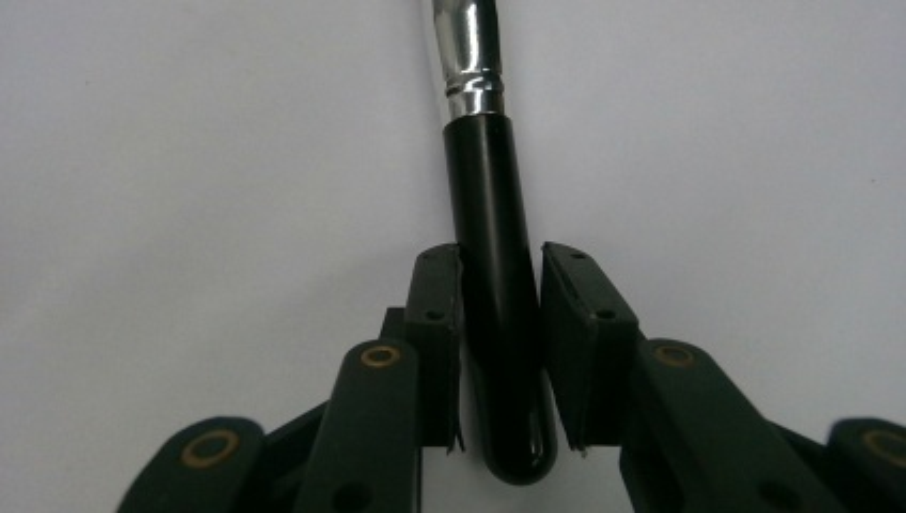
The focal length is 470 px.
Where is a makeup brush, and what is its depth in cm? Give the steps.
Position in the image: (492, 266)
Endpoints: (461, 244), (527, 236)
Span in the image = √((527 - 461)² + (244 - 236)²) = 66 px
True span ≈ 1.3 cm
Distance from the camera = focal length · true span / span in the image = 470 · 1.3 / 66 = 9.3 cm
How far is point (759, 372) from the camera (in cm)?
11.1
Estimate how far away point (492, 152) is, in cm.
9.1
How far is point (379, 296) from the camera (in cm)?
11.3
